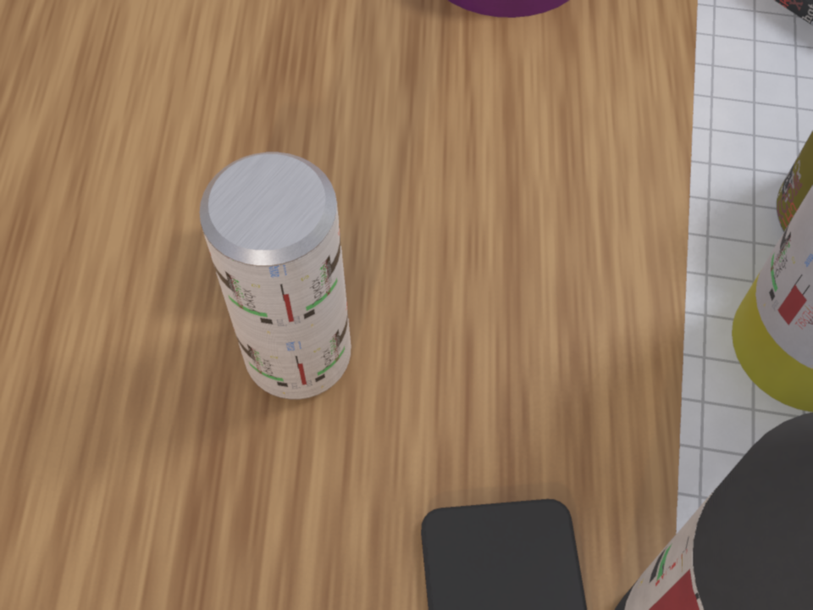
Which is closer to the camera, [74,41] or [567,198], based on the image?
[567,198]

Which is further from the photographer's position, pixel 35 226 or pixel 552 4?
pixel 552 4

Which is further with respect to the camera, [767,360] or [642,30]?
[642,30]

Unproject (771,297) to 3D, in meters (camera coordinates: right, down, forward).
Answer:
(0.165, -0.003, 0.454)

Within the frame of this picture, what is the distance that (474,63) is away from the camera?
595 millimetres

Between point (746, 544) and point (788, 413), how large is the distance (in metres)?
0.245

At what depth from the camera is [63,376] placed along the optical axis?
1.627ft

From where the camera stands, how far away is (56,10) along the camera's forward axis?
61.4 centimetres

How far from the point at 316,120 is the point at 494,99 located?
4.11 inches

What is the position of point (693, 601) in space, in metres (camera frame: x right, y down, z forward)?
(0.087, 0.090, 0.303)

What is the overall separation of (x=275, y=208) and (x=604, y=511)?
0.210 meters

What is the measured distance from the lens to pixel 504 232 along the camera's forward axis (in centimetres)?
53.8

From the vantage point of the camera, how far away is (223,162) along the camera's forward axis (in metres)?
0.560

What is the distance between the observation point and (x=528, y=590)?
438mm

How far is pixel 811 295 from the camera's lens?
0.422 meters

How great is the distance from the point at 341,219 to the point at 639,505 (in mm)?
214

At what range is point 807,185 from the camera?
50.0 cm
